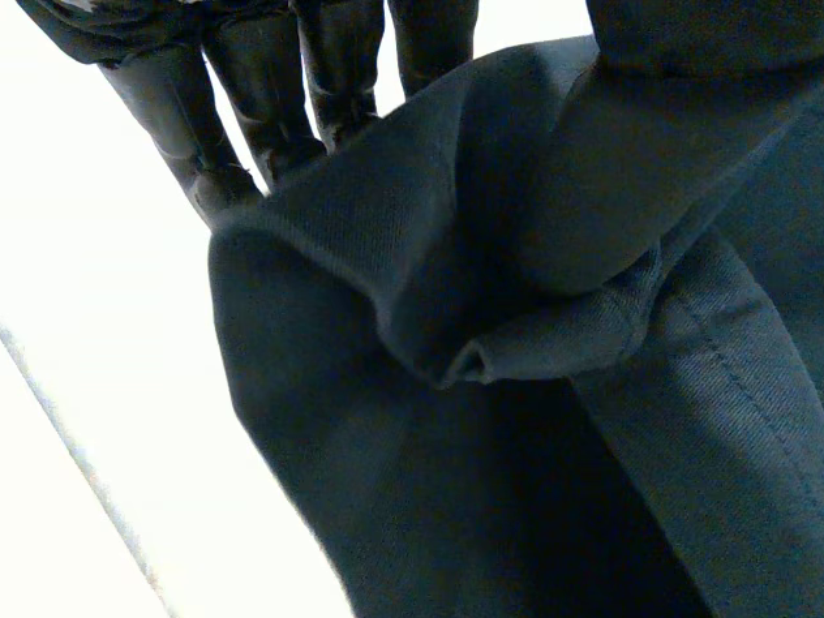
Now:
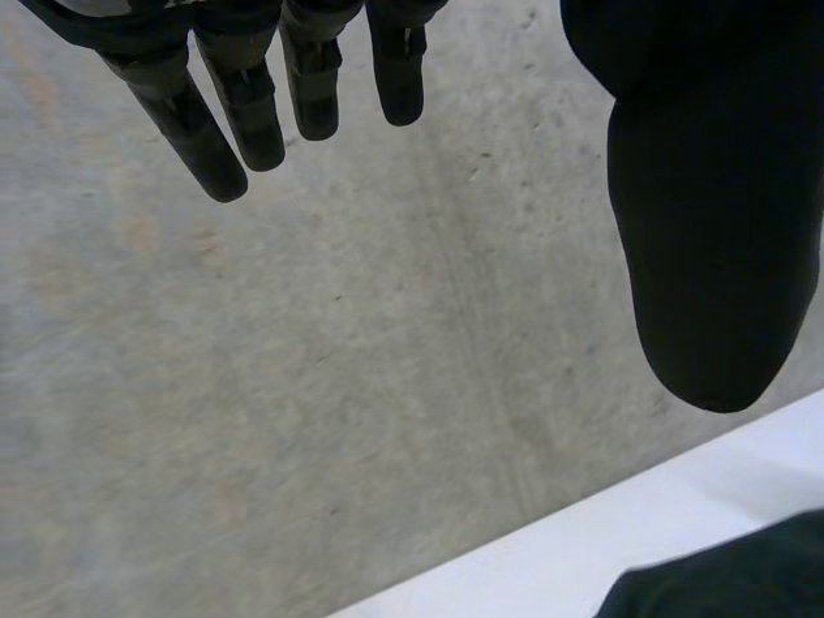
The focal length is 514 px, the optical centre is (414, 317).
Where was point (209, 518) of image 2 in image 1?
out of view
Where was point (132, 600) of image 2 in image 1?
out of view
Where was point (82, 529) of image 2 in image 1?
out of view
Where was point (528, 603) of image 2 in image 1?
out of view
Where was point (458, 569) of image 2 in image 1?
out of view
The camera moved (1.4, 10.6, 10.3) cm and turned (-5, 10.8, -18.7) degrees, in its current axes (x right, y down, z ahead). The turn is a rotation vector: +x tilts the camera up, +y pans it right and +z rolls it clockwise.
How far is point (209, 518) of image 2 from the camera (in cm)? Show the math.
In image 1: out of view, so can't triangulate
Depth by eye ≈ 51.8 cm
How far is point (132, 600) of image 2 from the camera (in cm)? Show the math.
In image 1: out of view, so can't triangulate
Depth by eye ≈ 50.2 cm
